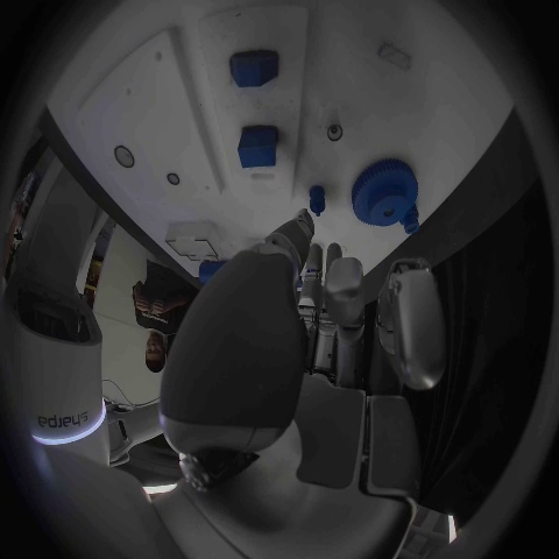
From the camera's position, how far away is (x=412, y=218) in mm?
115

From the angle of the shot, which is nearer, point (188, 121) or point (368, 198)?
point (188, 121)

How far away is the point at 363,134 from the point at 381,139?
1.4 centimetres

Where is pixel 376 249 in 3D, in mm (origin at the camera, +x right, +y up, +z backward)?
(136, 35, -201)

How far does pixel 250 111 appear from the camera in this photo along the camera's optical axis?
7.1 centimetres

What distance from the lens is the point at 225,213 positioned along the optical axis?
0.531 ft

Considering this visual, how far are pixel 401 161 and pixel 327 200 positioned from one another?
0.07 m

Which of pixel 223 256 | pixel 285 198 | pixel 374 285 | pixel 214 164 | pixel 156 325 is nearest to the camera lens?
pixel 214 164

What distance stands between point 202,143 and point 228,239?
124mm

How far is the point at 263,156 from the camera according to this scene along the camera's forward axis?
0.264ft

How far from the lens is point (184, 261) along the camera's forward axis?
273 mm

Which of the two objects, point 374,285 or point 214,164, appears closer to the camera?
point 214,164

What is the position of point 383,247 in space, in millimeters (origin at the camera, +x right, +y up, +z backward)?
(143, 37, -193)

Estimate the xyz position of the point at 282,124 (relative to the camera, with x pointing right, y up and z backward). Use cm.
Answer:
(0.0, 7.6, -7.7)

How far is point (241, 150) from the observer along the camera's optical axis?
7.7 cm

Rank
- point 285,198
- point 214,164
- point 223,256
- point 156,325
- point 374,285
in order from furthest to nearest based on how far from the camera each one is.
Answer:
point 156,325 → point 374,285 → point 223,256 → point 285,198 → point 214,164

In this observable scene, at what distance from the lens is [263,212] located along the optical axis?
0.16 meters

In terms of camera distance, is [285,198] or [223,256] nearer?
[285,198]

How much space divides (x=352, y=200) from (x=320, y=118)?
0.223ft

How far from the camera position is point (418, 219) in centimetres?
13.3

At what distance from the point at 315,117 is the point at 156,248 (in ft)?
1.01

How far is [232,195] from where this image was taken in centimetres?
13.9

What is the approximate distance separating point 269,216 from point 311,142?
80 mm
